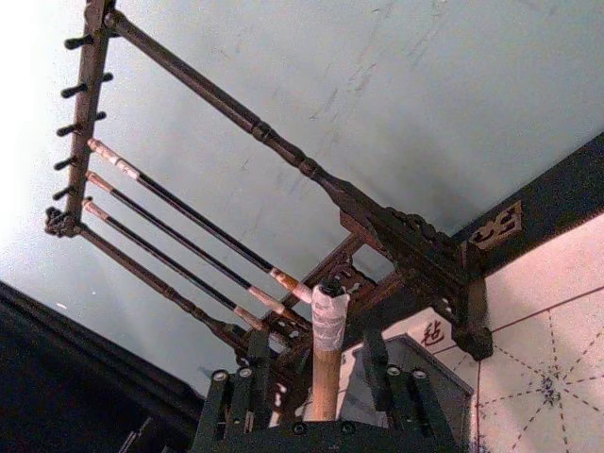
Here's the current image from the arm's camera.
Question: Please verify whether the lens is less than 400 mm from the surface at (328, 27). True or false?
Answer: true

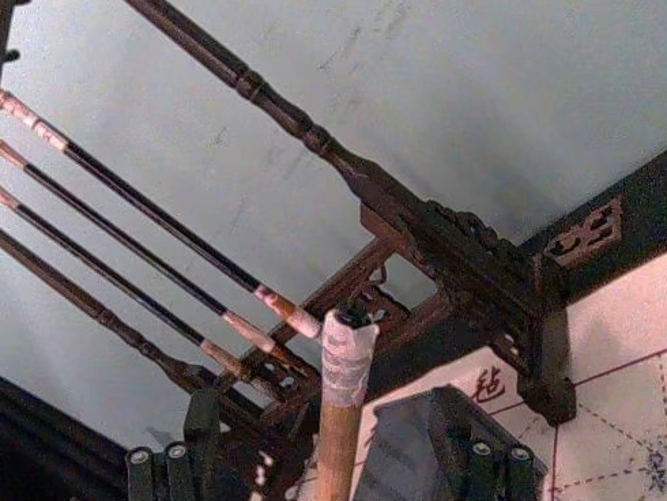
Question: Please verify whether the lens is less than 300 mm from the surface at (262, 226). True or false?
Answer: false

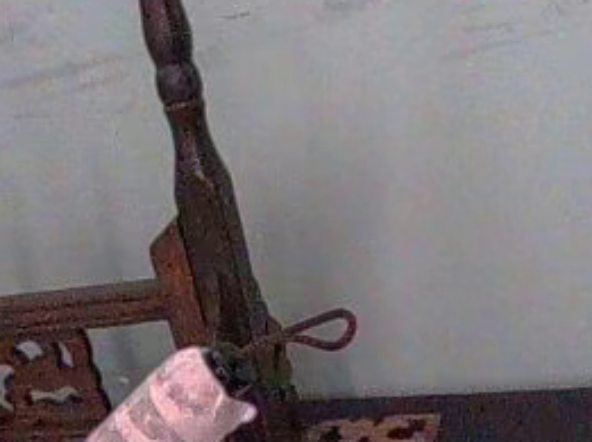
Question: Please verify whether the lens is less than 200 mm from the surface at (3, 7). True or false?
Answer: false

